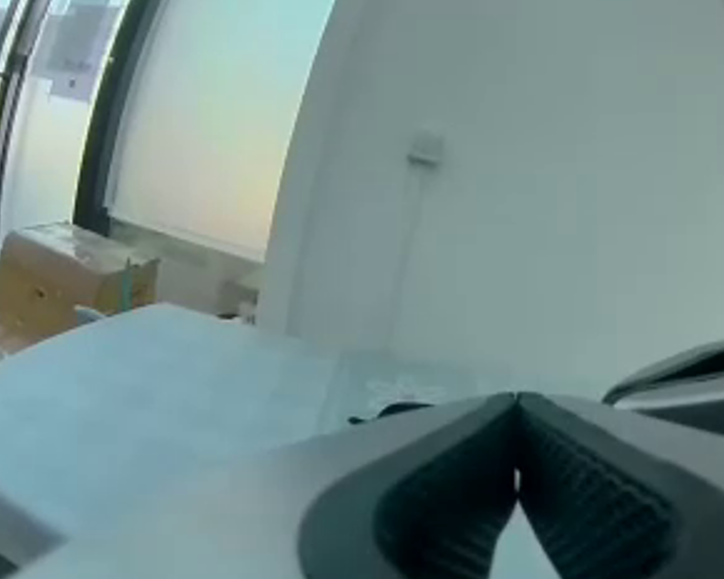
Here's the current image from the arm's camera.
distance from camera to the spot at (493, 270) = 105cm
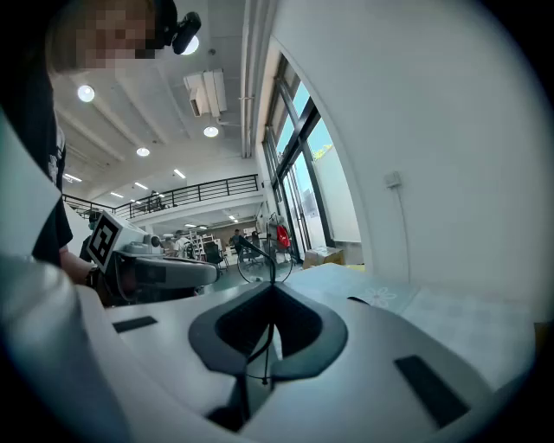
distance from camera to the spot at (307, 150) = 204cm
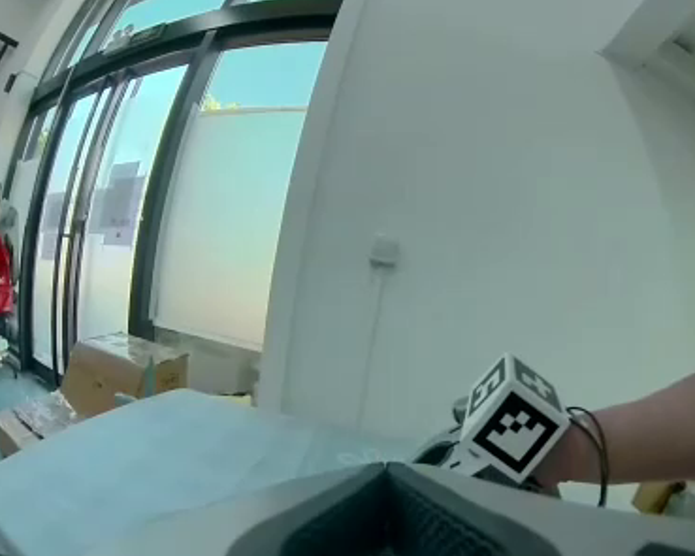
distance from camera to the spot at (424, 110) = 98cm
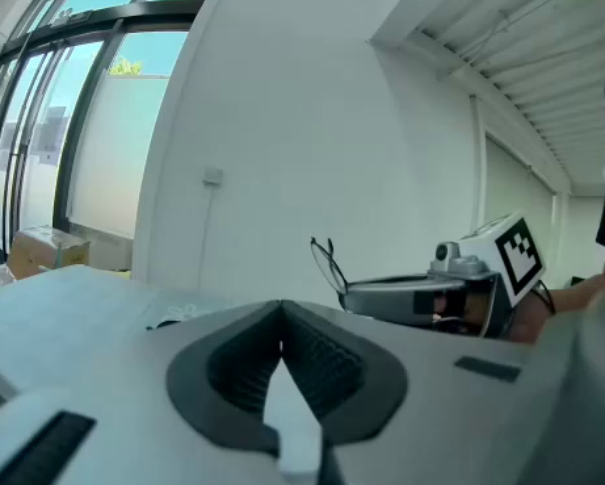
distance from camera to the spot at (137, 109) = 96cm
